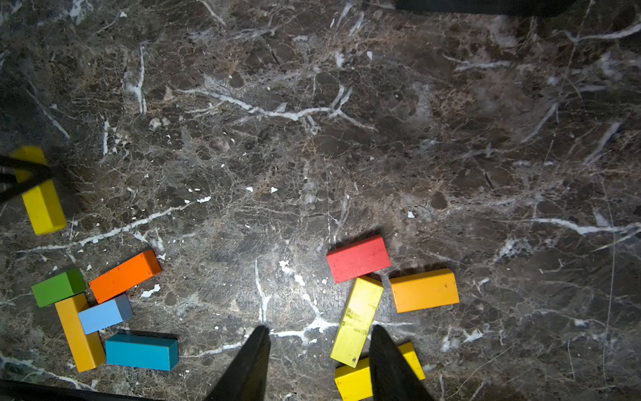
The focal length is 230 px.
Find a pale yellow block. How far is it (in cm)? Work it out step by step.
Location: (357, 319)
Endpoints: (341, 362), (371, 278)
Size in pixels = sqrt((371 - 341)**2 + (362 - 278)**2) = 89 px
True size ~ 9.3 cm
Distance from the camera = focal length * true size / size in pixels = 230 * 9.3 / 89 = 24.0 cm
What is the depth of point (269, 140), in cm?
24.6
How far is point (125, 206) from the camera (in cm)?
27.9
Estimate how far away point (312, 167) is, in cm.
24.3
